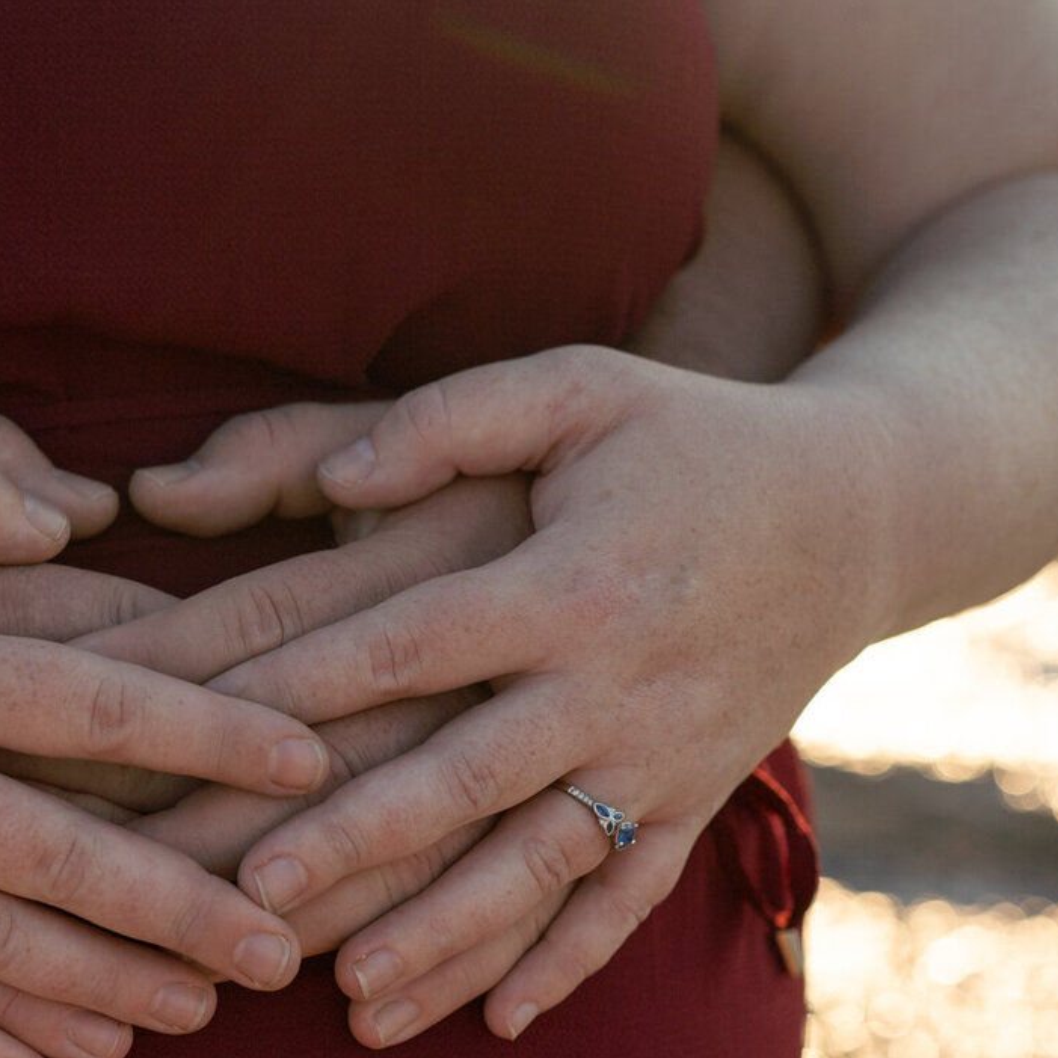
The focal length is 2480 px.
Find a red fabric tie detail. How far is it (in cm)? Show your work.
Location: (773, 838)
Edges: (776, 746), (779, 930)
Size in the image = √((779 - 776)² + (930 - 746)²) = 184 px
Actual size ≈ 4.2 cm
Distance from the camera = focal length × actual size / size in the image = 2480 × 4.2 / 184 = 56.6 cm
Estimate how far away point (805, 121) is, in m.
0.607
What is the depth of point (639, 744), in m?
0.508
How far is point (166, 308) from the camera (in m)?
0.509
